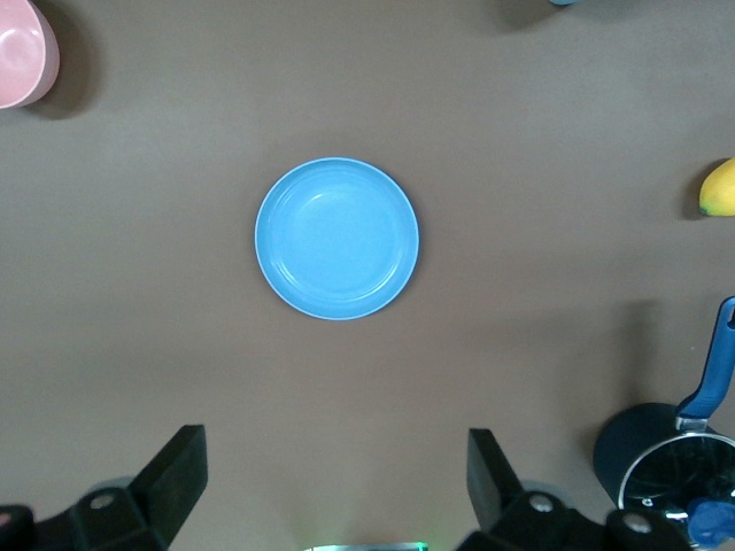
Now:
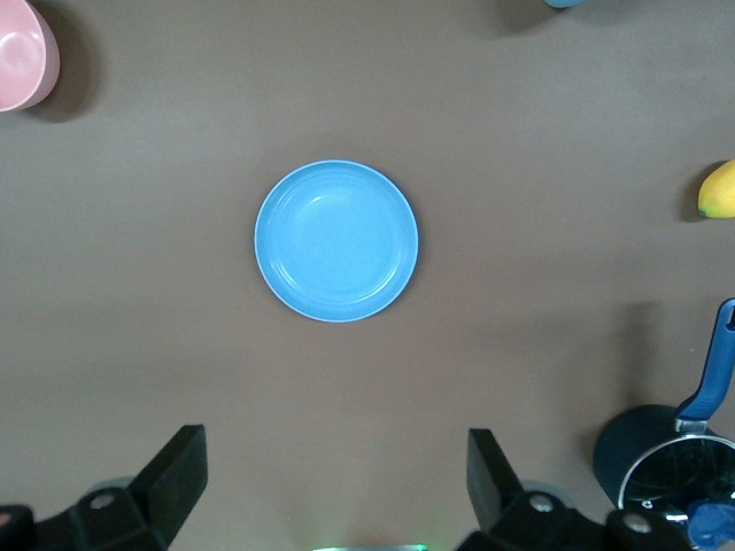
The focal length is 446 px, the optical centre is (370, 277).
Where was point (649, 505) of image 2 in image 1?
[649, 503]
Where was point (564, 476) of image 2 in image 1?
[564, 474]
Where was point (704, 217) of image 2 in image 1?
[705, 215]
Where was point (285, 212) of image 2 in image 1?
[285, 210]
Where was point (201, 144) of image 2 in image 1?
[201, 141]
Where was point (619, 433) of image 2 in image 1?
[619, 431]
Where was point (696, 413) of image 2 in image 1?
[696, 411]
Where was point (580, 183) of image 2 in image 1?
[581, 180]
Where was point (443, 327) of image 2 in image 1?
[444, 325]
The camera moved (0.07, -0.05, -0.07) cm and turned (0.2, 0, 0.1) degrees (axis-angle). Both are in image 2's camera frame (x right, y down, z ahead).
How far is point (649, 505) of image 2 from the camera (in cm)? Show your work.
Match in image 1: (649, 503)
Lens distortion: small
Without the rotation = (649, 503) rotated by (-0.2, 0, -0.1) degrees = (650, 504)
Shift in x = 650 − 649 = 1 px, too small to triangulate
Depth ≈ 57.8 cm
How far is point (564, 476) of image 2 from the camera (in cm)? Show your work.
Match in image 1: (564, 474)
Lens distortion: small
Without the rotation = (564, 474) rotated by (-0.2, 0, -0.1) degrees = (565, 476)
Shift in x = 565 − 564 = 1 px, too small to triangulate
Depth ≈ 63.1 cm
